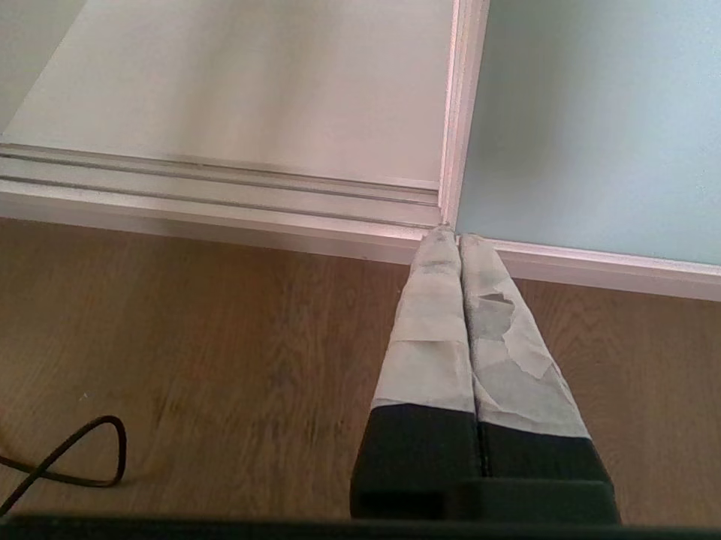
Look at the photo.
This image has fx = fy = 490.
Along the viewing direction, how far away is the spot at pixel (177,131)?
82.4 centimetres
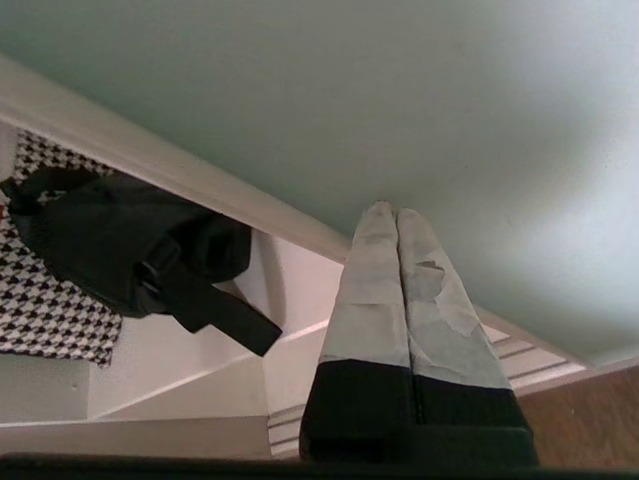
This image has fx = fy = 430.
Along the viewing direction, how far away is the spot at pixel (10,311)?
66.2 centimetres
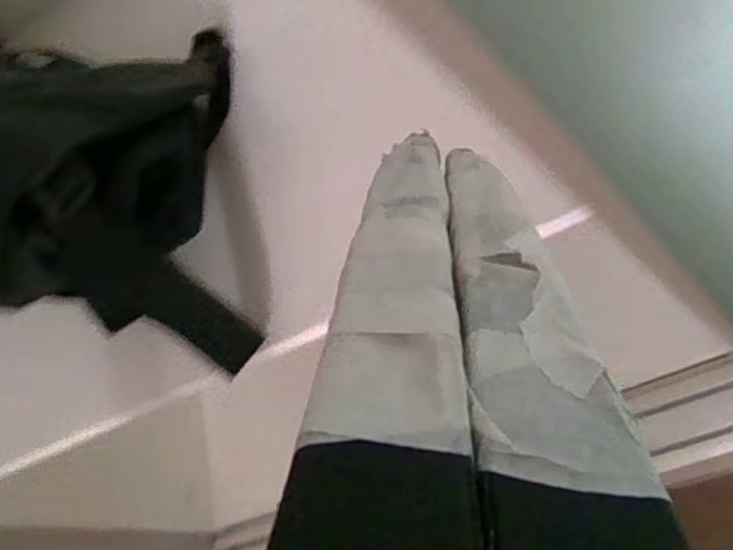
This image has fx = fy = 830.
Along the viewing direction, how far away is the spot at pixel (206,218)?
65.3 centimetres
